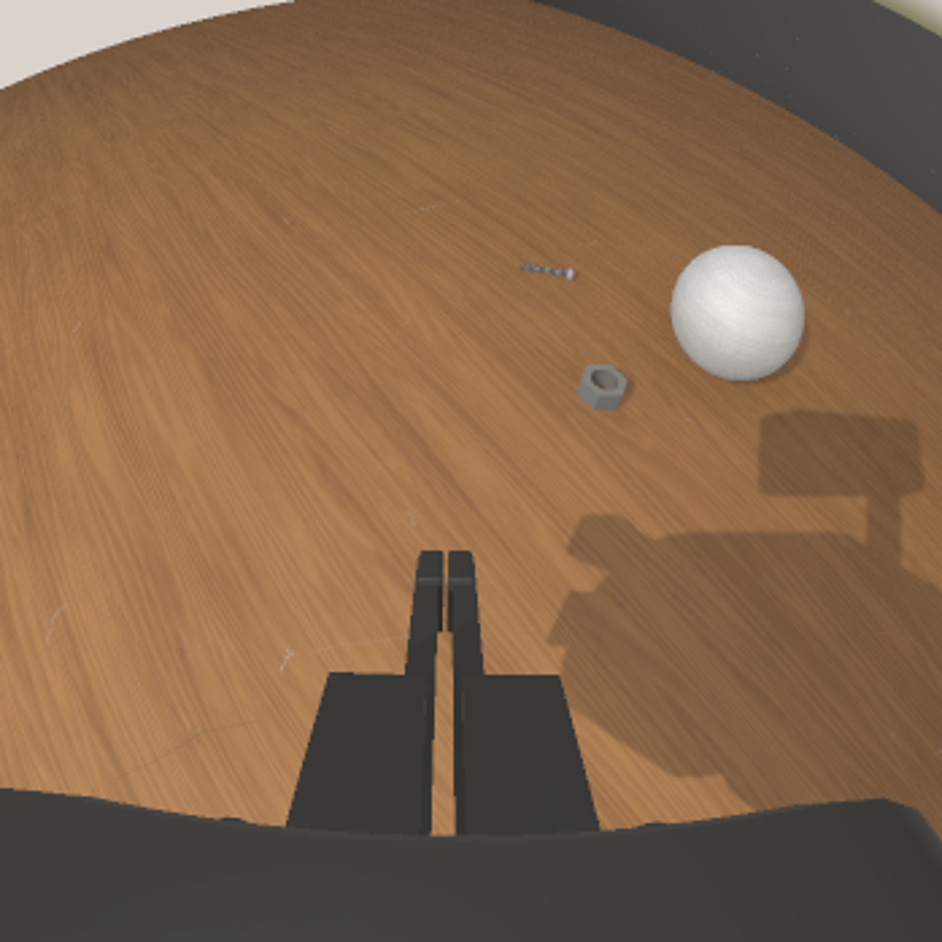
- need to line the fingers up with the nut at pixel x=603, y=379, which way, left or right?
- Right.
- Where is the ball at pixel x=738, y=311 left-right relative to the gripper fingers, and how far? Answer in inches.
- 4.9 inches right.
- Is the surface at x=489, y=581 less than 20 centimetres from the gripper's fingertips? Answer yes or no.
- Yes.
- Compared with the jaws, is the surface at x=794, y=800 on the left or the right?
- Right.
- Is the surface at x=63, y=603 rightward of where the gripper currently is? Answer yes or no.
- No.
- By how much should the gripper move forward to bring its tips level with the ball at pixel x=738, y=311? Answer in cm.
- About 12.2 centimetres.
